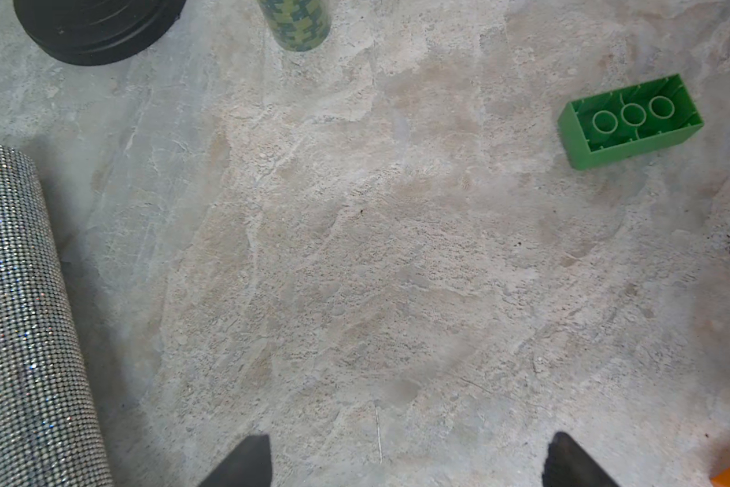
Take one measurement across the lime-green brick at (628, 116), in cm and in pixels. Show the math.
Real size ~ 3.6 cm
Opposite edges: (621, 89), (638, 154)
Size in pixels = sqrt((638 - 621)**2 + (154 - 89)**2) = 67 px
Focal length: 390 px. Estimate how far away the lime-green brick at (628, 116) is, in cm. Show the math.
Depth = focal length * real size / size in pixels = 390 * 3.6 / 67 = 21.0 cm
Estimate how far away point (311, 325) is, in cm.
20.3
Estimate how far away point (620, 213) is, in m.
0.21
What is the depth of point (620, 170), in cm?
22.0
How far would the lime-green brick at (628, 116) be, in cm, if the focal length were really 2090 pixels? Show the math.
Depth = focal length * real size / size in pixels = 2090 * 3.6 / 67 = 112.3 cm
